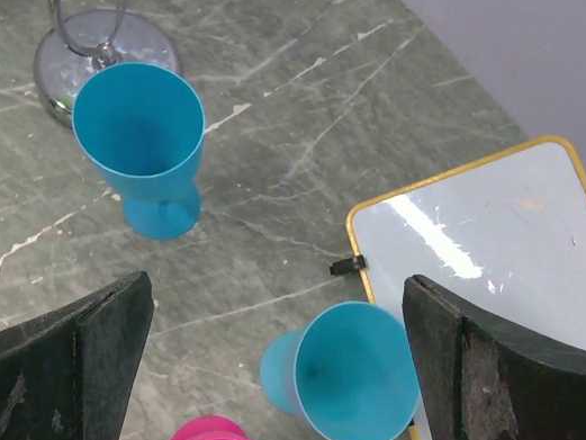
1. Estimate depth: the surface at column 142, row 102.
328 mm
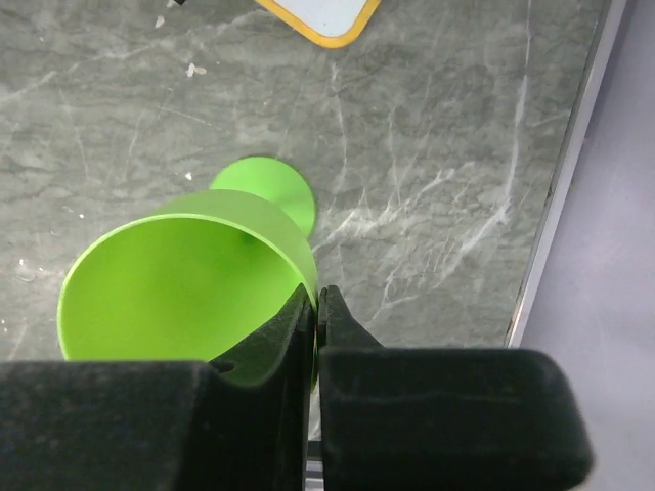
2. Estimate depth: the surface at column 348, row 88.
264 mm
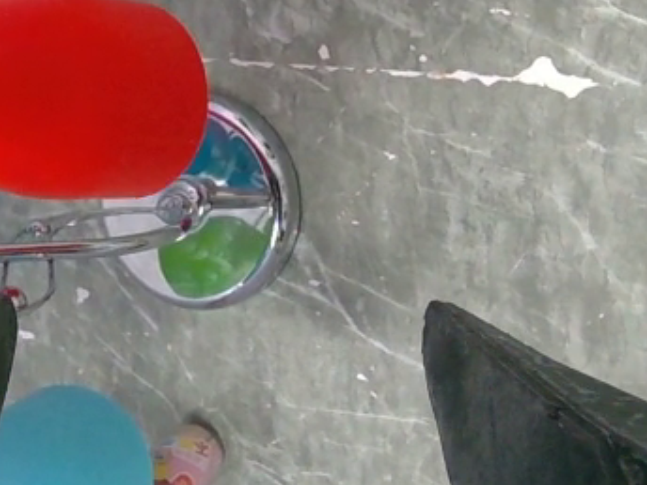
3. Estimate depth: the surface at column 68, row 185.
247 mm
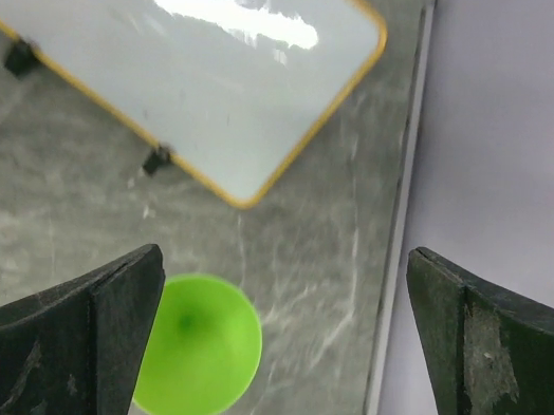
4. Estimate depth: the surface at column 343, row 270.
450 mm
